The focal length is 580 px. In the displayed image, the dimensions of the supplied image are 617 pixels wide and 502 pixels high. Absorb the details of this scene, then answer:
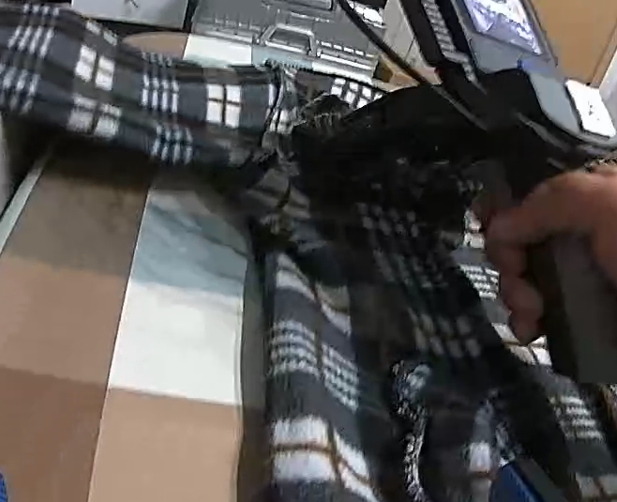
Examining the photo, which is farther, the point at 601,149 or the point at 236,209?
the point at 236,209

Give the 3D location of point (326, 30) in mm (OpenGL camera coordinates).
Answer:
(55, 550, -1379)

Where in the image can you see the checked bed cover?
(97, 395)

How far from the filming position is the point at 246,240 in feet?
0.952

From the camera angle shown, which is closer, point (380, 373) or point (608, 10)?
point (380, 373)

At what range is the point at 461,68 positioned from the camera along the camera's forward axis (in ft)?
0.779

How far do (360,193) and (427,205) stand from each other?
0.039 metres

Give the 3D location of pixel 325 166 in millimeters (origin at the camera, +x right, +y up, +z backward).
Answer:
(10, 48, -332)

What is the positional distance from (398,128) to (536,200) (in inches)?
2.59

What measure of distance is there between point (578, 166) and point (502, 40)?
0.075 meters

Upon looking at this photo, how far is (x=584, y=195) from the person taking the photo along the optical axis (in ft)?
0.663

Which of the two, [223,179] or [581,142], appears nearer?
[581,142]

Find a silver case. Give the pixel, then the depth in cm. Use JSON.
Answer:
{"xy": [285, 29], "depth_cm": 136.7}

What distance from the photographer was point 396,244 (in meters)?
0.299

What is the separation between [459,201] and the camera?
329 millimetres

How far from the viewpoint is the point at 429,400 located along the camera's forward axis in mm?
218

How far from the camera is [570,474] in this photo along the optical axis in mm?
204

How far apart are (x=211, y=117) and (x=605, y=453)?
291 millimetres

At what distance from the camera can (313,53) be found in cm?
141.2
